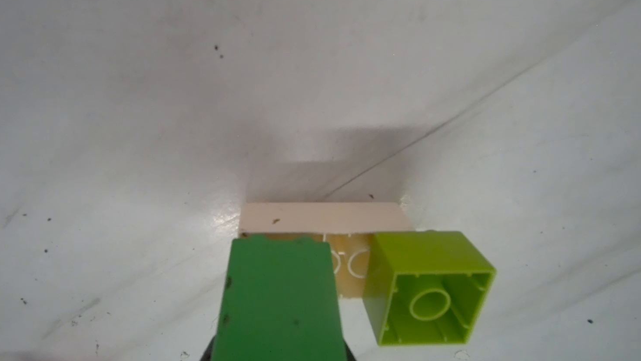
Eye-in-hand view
A person stands in front of the camera, facing it. Which of their hands, right or left, is farther from the lime green brick at pixel (429, 274)? right
If the gripper visits the lime green brick at pixel (429, 274) and then comes home, is the homeward part of the trip rightward as seen from the wrist camera? no
